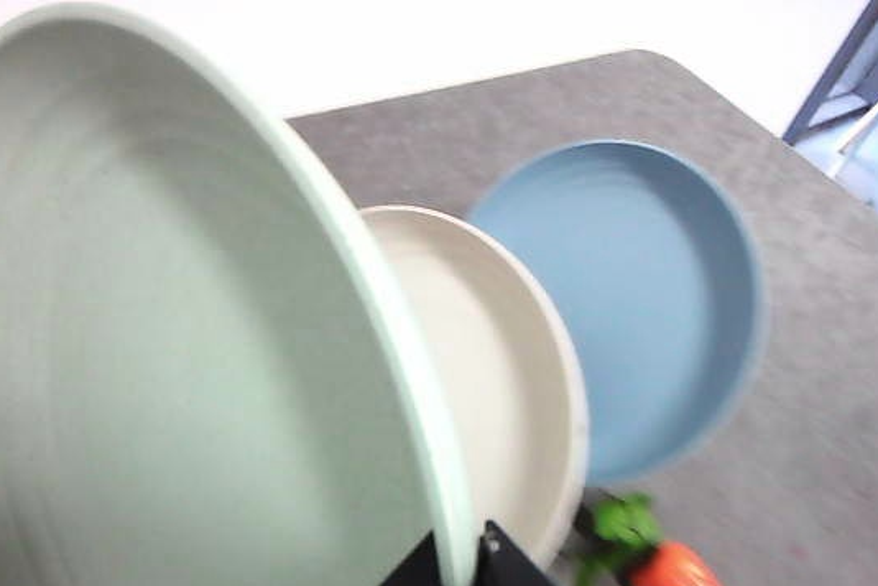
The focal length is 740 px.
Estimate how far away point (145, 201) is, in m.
0.169
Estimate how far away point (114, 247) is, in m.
0.179
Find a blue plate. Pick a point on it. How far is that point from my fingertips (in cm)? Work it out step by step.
Where the fingertips would meet: pixel (465, 547), depth ≈ 13.3 cm
Blue plate: pixel (638, 247), depth ≈ 43.2 cm
Ahead = object depth - fingertip depth = 43.2 - 13.3 = 29.9 cm
Right of the fingertips ≈ 10.0 cm
Down from the fingertips ≈ -11.3 cm
Total distance = √(ahead² + right² + down²) = √(29.9² + 10.0² + (-11.3)²) = 33.5 cm
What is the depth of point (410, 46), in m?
0.680
